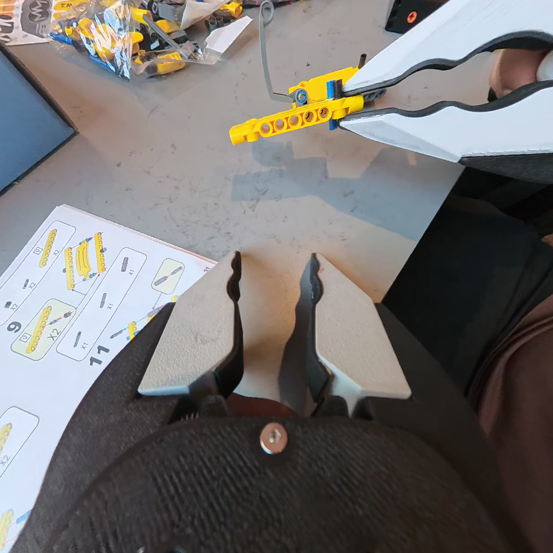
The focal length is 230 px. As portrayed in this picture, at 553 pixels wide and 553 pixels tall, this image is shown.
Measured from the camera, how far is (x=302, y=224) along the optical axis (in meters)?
0.16

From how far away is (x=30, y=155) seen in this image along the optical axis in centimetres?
16.5

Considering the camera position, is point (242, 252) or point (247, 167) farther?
point (247, 167)

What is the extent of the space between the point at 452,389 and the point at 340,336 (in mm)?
32

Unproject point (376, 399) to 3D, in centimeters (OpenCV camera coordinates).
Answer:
(2.6, 3.2, 6.1)

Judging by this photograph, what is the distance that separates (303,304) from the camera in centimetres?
14.8

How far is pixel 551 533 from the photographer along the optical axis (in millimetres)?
135

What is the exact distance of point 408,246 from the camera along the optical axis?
16.1 centimetres

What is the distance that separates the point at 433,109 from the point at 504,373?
22.3 centimetres

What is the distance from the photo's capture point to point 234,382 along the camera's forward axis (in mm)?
77

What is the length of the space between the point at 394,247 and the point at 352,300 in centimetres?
8.9

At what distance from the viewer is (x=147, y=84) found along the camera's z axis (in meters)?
0.20

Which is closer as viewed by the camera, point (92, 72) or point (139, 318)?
point (139, 318)

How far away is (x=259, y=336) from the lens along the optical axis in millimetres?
141

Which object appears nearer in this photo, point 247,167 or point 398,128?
point 398,128

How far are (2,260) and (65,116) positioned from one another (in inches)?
4.35

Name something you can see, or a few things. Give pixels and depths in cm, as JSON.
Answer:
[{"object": "grey table", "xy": [179, 167], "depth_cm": 17.6}, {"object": "yellow brick assembly", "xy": [294, 118], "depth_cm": 12.6}, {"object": "instruction booklet", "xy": [75, 299], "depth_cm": 14.3}]

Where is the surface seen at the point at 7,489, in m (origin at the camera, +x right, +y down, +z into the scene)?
(-0.124, 0.098, 0.107)
